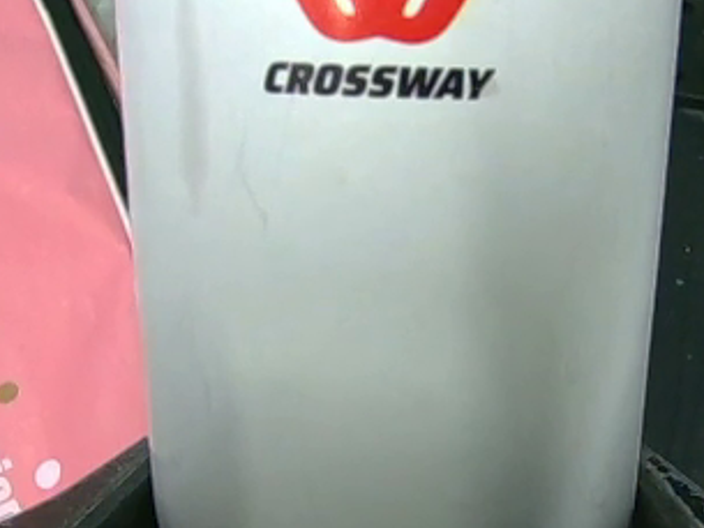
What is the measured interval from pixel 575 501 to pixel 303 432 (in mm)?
31

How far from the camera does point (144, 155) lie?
0.10m

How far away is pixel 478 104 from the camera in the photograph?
83 millimetres

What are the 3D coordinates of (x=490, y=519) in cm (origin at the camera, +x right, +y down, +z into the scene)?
(1.5, 2.7, 9.2)

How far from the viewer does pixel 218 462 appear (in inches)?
3.79

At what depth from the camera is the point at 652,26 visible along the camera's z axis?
3.55 inches

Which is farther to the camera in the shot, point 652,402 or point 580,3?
point 652,402

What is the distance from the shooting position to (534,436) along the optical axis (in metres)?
0.09

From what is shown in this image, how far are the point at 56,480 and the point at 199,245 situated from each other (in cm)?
25.4

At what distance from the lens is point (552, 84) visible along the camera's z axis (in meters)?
0.08

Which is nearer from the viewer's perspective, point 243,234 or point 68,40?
point 243,234

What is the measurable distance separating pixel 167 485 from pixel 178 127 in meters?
0.04

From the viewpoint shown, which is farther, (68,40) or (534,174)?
(68,40)

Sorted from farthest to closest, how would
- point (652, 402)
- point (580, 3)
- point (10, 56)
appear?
point (10, 56) > point (652, 402) > point (580, 3)

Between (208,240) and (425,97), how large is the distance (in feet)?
0.08

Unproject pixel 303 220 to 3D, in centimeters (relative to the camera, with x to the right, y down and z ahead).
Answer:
(-0.4, -0.4, 8.6)

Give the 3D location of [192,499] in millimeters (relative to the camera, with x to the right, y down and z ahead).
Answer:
(-18, 26, 101)

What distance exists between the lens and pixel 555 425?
9.2 centimetres

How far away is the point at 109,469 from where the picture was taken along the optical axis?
0.12 metres

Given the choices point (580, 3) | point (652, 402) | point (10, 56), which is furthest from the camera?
point (10, 56)

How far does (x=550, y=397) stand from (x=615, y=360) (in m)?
0.01

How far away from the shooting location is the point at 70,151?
37.8cm
